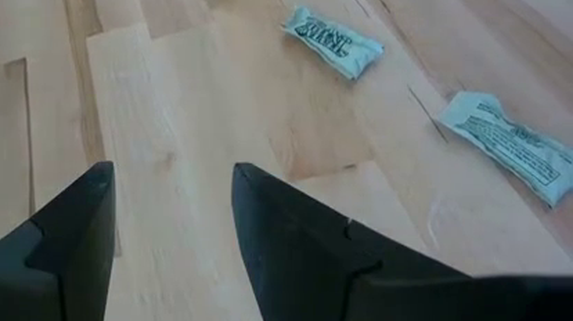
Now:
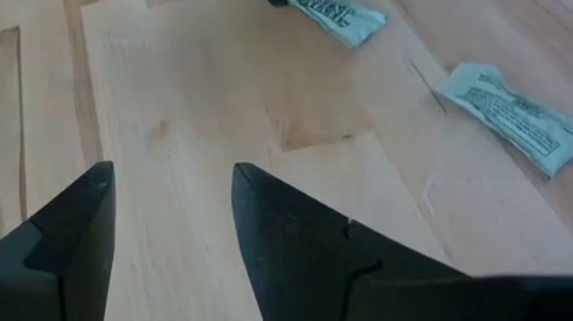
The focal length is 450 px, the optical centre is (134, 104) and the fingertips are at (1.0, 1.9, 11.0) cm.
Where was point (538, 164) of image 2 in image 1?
[539, 194]
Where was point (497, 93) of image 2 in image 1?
[496, 122]
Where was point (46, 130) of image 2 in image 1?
[54, 164]
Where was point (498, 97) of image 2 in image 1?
[497, 126]
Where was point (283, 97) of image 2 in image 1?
[285, 128]
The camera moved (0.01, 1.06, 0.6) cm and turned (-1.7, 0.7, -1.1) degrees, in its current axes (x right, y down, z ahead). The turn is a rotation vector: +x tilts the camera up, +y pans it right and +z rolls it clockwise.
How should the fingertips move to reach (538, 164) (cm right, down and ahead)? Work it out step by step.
In image 1: (539, 194)
Lens distortion: small
With the camera's turn undone = (539, 194) rotated by (1.7, -0.7, 1.1) degrees = (525, 187)
Parallax in y = 187 - 164 = 23 px
Pixels from centre = 187 - 104 = 83 px
Depth = (focal length * move down - pixels from centre * move ahead) / parallax = (450 * 1.06 - 83 * 0.6) / 23 = (477 - 49.8) / 23 = 427.2 / 23 = 18.6 cm
Right of the camera ~ 17.0 cm
Down from the camera ~ 2.5 cm
From the fingertips = (right, down, depth) - fingertips = (17.0, 2.5, 18.6) - (1.0, 1.9, 11.0) = (16.0, 0.6, 7.6) cm
Would closing now pinch that exact spot? no
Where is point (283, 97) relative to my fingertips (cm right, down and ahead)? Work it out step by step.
In image 1: (285, 128)
Lens distortion: small
With the camera's turn undone = (285, 128) rotated by (1.7, -0.7, 1.1) degrees = (278, 117)
Parallax in y = 117 - 97 = 20 px
Pixels from centre = 117 - 104 = 13 px
Depth = (focal length * move down - pixels from centre * move ahead) / parallax = (450 * 1.06 - 13 * 0.6) / 20 = (477 - 7.8) / 20 = 469.2 / 20 = 23.5 cm
Right of the camera = (x - centre x) * depth / focal length = (283 - 134) * 23.5 / 450 = 7.8 cm
Down from the camera = (y - centre y) * depth / focal length = (97 - 104) * 23.5 / 450 = -0.4 cm
From the fingertips = (right, down, depth) - fingertips = (7.8, -0.4, 23.5) - (1.0, 1.9, 11.0) = (6.8, -2.3, 12.5) cm
Would closing now pinch that exact spot? no
